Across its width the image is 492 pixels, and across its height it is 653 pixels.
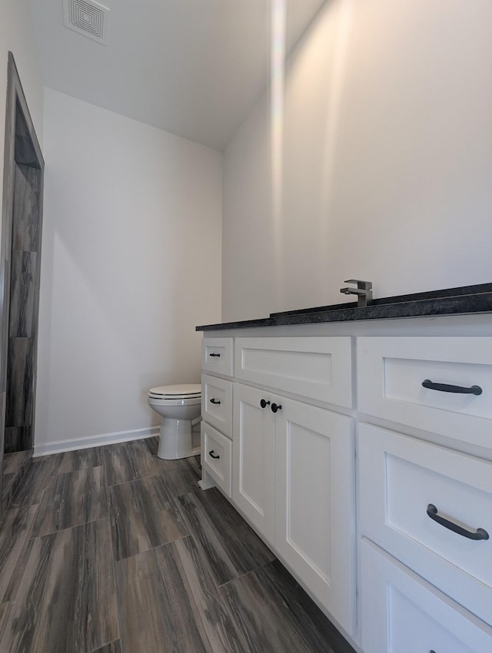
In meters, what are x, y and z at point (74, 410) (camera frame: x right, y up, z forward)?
(-1.20, -0.59, 1.98)

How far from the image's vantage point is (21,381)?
174 centimetres

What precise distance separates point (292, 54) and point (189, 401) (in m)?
2.20

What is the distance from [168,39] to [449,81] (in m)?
1.57

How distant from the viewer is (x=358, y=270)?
125 centimetres

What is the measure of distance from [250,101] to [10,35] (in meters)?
1.41

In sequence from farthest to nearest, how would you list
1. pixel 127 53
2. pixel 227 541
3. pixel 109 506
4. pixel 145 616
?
pixel 127 53
pixel 109 506
pixel 227 541
pixel 145 616

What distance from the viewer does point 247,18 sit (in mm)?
1523

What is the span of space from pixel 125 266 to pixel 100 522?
5.42 ft

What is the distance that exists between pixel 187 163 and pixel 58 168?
99 cm

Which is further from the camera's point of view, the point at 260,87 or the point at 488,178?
the point at 260,87

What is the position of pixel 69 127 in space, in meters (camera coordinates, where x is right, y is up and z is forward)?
(-1.27, 1.43, 2.02)

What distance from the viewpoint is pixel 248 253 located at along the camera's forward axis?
6.97 ft

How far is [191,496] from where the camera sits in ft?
4.58

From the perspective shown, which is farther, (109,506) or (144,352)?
(144,352)

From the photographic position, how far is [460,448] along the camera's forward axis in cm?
46

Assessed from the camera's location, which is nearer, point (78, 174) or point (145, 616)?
point (145, 616)

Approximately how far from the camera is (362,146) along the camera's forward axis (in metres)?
1.25

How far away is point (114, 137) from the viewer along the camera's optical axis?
217 centimetres

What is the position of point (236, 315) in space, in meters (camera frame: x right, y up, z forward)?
(-0.08, 0.09, 2.27)

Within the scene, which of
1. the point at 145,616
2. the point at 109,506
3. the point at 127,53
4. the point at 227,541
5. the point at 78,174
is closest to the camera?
the point at 145,616

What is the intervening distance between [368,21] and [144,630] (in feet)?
7.76

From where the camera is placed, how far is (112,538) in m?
1.12
